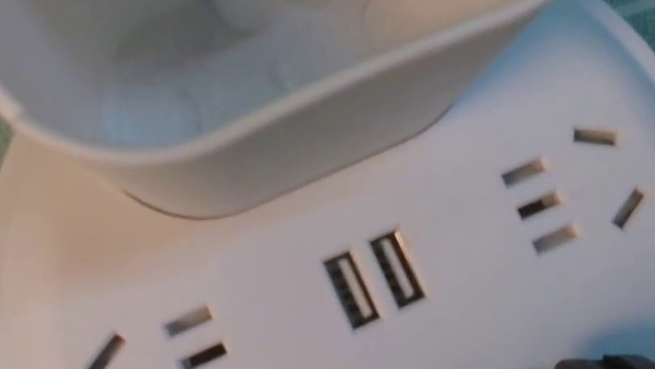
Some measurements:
the spot at (145,281) distance to camera: 10.6 cm
direct distance the spot at (171,235)–the spot at (495,98): 5.3 cm
camera depth of the spot at (436,256): 10.8 cm
